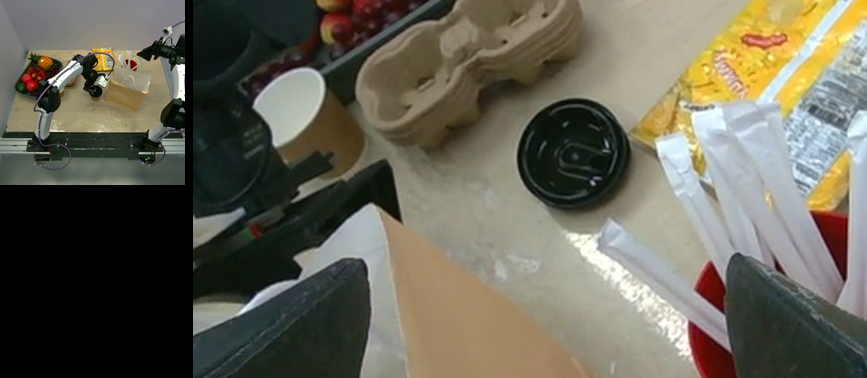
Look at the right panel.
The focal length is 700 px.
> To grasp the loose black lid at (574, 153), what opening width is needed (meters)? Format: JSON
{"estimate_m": 0.09}
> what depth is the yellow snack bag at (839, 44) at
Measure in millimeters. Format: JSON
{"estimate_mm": 505}
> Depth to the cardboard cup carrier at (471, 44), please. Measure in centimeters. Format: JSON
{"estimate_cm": 61}
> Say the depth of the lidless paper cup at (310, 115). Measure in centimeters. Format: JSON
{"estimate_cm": 63}
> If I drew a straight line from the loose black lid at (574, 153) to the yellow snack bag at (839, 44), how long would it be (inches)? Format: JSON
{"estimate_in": 8}
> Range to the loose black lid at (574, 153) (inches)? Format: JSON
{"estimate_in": 22}
